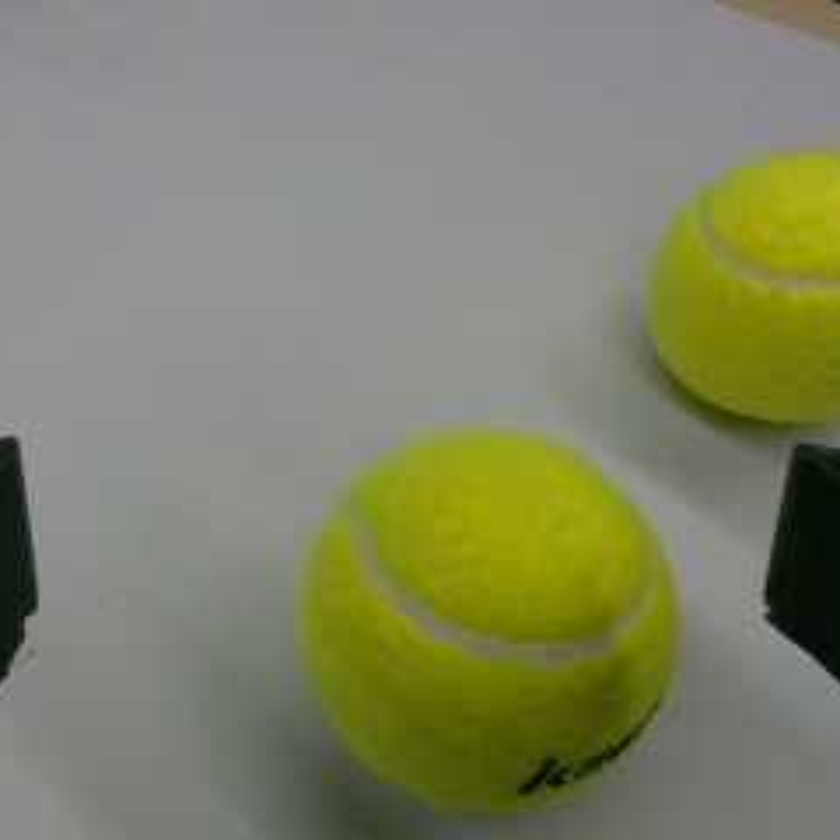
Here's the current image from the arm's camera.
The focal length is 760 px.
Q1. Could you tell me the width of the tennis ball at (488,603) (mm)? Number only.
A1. 60

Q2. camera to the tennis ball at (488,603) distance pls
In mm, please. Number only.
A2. 109

